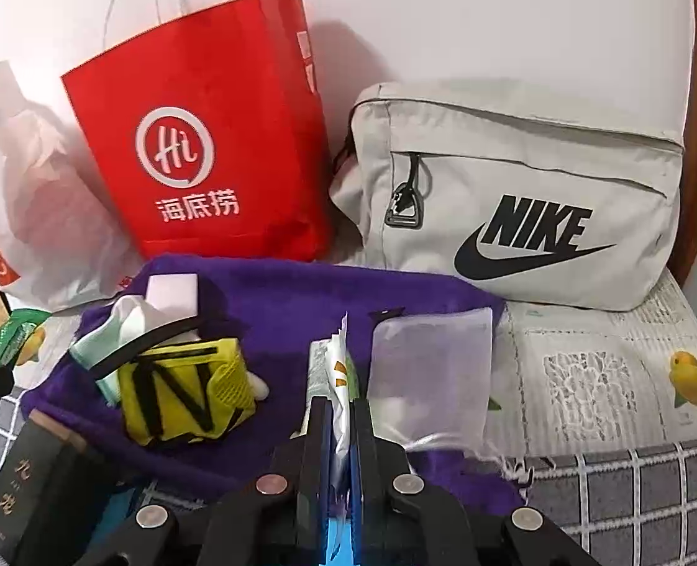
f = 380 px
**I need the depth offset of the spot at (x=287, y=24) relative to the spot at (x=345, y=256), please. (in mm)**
-140

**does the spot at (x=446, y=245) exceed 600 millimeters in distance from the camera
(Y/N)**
N.

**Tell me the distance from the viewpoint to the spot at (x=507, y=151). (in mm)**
276

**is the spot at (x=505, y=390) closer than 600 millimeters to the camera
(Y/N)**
Y.

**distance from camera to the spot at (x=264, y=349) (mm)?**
319

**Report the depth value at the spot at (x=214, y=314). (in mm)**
357

